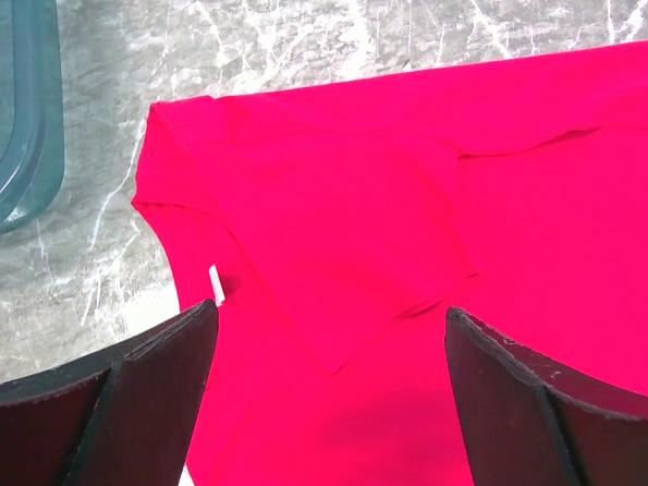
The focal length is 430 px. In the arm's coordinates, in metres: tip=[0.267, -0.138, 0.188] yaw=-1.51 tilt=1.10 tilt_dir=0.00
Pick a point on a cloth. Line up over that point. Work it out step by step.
Cloth: at (518, 193)
Going straight down, the gripper lands at: (312, 336)
Offset right in the image ≈ 0.167 m
Offset up in the image ≈ 0.120 m
Image right, in the arm's axes = (cos(yaw), sin(yaw)) = (cos(-1.51), sin(-1.51)) = (0.061, -0.998)
Image up, in the arm's axes = (-sin(yaw), cos(yaw)) = (0.998, 0.061)
Move = offset right × image right + offset up × image up = 0.167 × (0.061, -0.998) + 0.120 × (0.998, 0.061) = (0.130, -0.159) m
New position = tip + move = (0.267, -0.138) + (0.130, -0.159) = (0.397, -0.297) m
Distance to move = √(0.130² + (-0.159)²) = 0.205 m
Lined up to begin with (within 0.02 m)? 0.205 ≥ 0.02, so no
